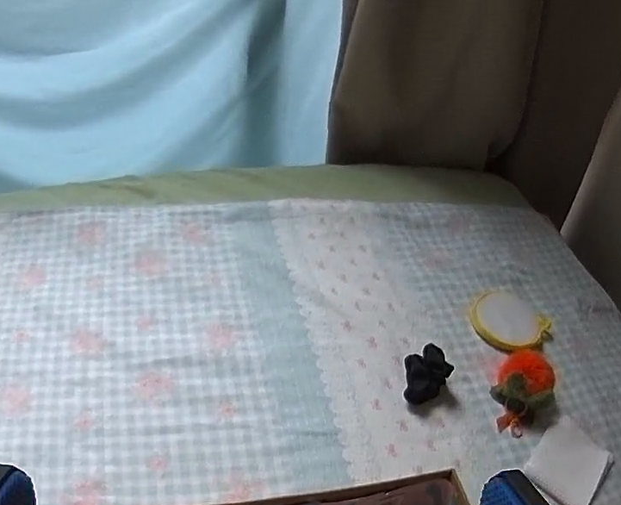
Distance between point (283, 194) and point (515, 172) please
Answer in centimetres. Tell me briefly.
Roughly 52.6 centimetres.
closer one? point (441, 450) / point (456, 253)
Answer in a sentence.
That would be point (441, 450).
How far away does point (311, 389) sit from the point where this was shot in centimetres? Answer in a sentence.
It's roughly 60.9 centimetres from the lens.
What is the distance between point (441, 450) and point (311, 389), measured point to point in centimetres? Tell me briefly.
17.0 centimetres
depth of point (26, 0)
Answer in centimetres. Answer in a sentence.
Point (26, 0) sits about 82.2 centimetres away.
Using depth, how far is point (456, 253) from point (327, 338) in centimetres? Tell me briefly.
Somewhere around 28.8 centimetres.
